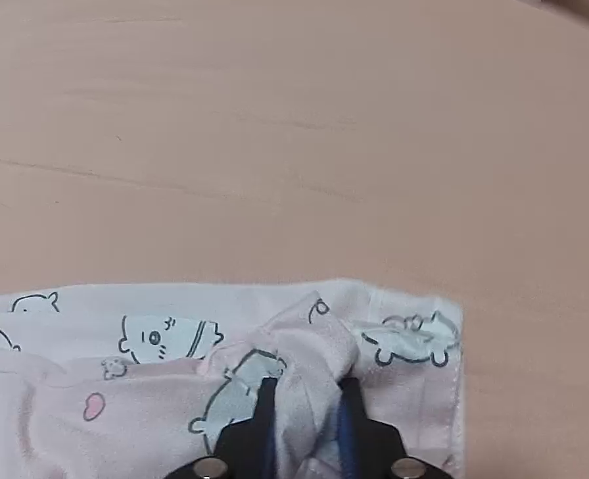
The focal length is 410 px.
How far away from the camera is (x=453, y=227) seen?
18.2 cm

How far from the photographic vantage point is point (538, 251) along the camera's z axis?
0.572ft

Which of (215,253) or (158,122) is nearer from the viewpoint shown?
(215,253)

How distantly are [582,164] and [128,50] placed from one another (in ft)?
1.160

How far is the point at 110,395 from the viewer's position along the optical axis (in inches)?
4.51

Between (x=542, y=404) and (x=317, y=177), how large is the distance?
14.8 centimetres

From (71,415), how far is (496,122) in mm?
274

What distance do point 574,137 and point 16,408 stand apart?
0.349 m

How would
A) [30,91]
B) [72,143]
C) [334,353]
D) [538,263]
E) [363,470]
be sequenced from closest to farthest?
[363,470]
[334,353]
[538,263]
[72,143]
[30,91]

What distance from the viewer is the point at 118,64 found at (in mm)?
282

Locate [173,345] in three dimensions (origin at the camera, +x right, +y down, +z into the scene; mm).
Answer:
(-44, 37, 138)

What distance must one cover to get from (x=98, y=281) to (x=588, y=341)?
0.227m

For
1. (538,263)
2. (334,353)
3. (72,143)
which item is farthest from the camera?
(72,143)

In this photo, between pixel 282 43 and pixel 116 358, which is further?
pixel 282 43

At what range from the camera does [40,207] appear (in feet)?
0.645

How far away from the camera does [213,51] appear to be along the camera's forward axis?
282 millimetres

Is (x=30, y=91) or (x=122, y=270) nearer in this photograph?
(x=122, y=270)

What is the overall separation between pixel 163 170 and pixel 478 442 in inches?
7.68

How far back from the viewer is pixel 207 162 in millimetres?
209

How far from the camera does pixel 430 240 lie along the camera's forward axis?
17.8cm

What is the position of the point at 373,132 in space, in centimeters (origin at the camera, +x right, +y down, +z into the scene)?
(4.4, -6.1, 22.2)

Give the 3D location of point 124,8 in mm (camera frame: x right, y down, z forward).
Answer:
(-185, -254, 361)

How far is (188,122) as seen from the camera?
0.756 ft
